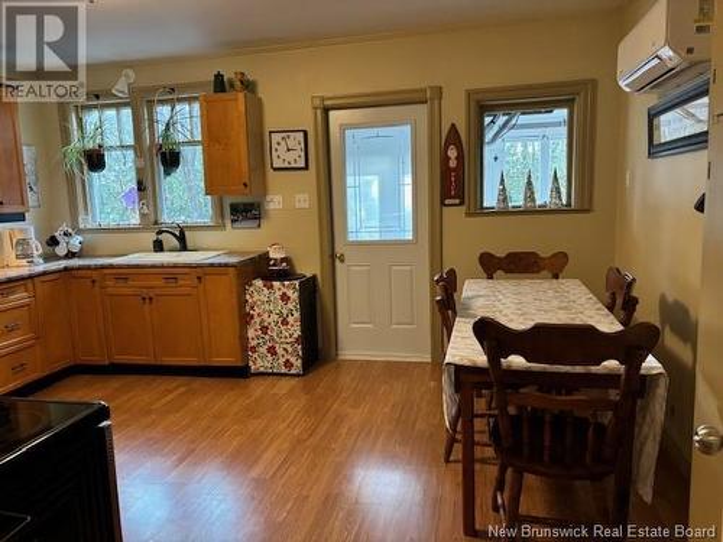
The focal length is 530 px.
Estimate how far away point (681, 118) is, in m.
2.517
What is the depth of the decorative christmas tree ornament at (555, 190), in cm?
397.9
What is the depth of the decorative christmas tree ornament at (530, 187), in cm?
399.4
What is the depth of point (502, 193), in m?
4.059
